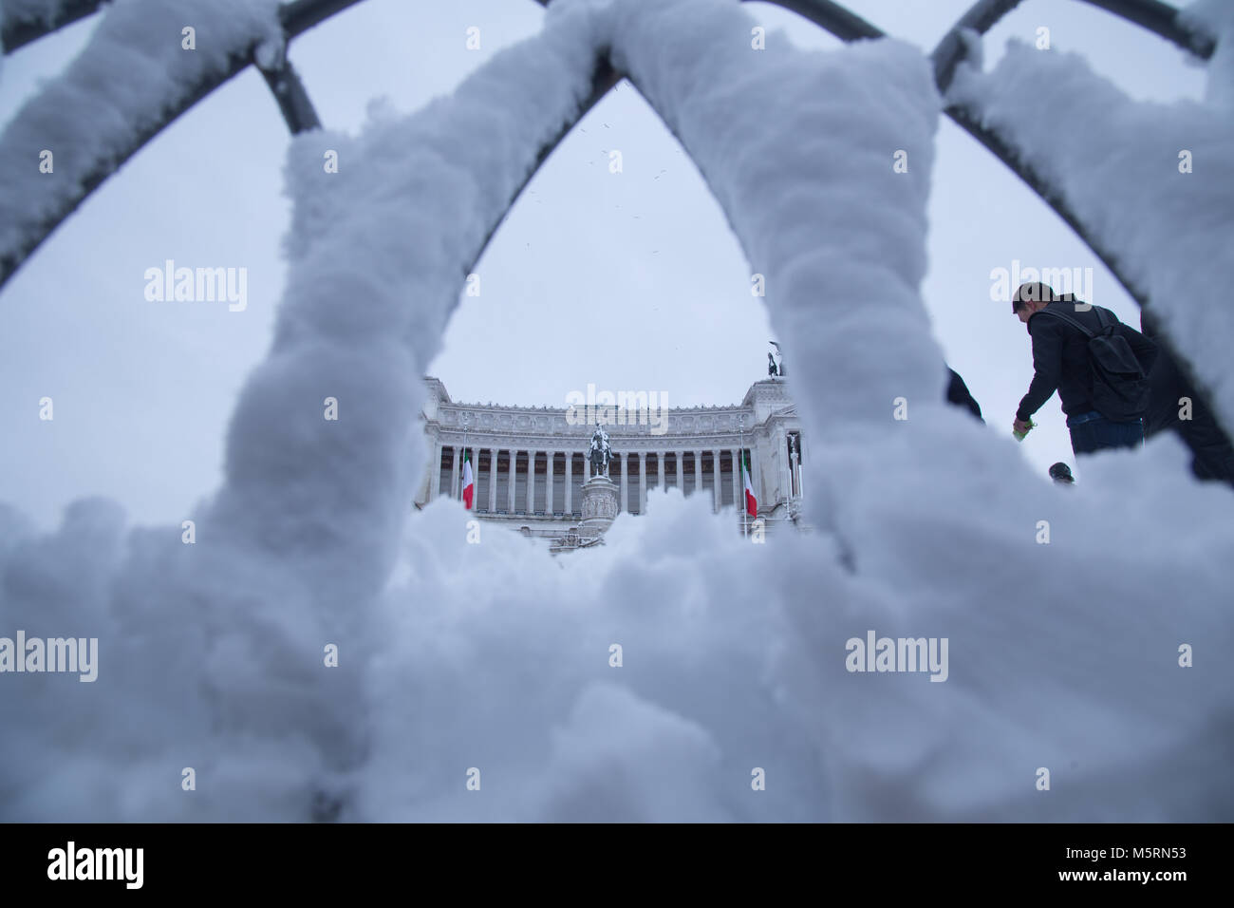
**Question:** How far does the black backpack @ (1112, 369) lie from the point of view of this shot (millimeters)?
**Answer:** Depth: 3490 millimeters.

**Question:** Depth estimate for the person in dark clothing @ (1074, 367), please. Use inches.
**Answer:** Close to 141.7 inches.

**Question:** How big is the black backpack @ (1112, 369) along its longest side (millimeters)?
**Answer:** Estimated 621 millimeters.

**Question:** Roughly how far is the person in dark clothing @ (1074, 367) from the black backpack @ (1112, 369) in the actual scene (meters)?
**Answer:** I'd say 0.155 meters.

